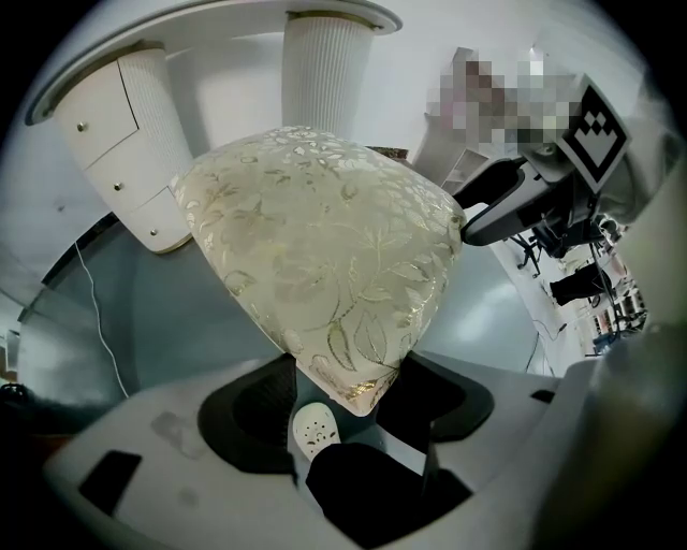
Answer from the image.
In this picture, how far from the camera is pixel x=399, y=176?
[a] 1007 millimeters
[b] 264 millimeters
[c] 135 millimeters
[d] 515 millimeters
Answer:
[c]
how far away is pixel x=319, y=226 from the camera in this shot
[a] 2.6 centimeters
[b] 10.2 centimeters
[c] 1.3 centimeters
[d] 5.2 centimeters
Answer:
[b]
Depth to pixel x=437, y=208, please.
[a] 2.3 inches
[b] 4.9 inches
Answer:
[b]
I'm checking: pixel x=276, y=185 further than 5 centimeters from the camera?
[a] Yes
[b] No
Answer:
[a]
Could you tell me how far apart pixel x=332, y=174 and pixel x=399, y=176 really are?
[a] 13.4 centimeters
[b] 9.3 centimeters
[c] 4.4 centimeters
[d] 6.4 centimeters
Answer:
[d]
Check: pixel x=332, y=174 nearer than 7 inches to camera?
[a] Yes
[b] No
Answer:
[a]
